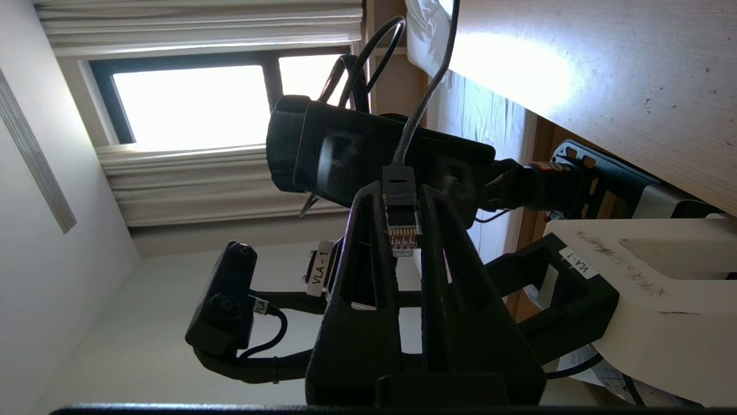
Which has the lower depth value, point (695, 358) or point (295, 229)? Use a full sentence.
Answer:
Of the two, point (695, 358) and point (295, 229), the one nearest the camera is point (695, 358).
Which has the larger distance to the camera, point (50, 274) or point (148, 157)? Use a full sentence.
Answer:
Of point (50, 274) and point (148, 157), the more remote from the camera is point (148, 157).
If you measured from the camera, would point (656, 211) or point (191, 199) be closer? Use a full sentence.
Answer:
Of the two, point (656, 211) and point (191, 199), the one nearest the camera is point (656, 211).
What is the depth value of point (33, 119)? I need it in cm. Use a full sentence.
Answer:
Along the camera's viewing axis, point (33, 119) is 205 centimetres out.
